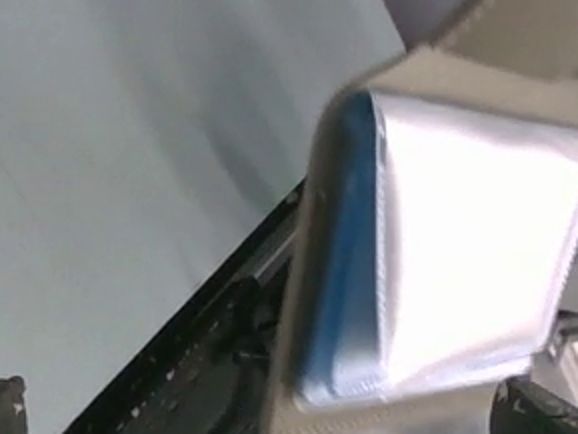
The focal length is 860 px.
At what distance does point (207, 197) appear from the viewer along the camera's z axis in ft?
1.745

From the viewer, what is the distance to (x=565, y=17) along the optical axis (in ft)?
0.580

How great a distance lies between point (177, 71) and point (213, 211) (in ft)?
0.292

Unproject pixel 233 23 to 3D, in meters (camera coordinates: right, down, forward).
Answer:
(-0.038, -0.130, 0.592)

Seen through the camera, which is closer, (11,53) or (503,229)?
(503,229)

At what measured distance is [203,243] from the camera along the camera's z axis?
0.518 m

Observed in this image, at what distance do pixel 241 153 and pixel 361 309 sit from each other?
0.395 m

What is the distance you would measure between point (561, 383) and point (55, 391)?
23.25 inches

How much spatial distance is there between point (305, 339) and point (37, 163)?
0.963 ft

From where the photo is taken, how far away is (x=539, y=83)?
7.66 inches

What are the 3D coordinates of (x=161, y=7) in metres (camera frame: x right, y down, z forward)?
(-0.080, -0.129, 0.542)

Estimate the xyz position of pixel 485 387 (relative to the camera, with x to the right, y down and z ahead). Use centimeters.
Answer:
(4.9, 4.3, 21.6)

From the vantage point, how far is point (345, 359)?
181 millimetres

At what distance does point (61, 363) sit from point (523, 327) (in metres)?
0.267

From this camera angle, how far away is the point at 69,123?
1.518 feet

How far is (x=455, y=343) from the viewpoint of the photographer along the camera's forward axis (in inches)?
7.87

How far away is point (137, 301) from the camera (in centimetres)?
46.8

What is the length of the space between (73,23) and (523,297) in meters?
0.343

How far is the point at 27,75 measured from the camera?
0.449 metres

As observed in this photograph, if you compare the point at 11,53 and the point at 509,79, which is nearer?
the point at 509,79
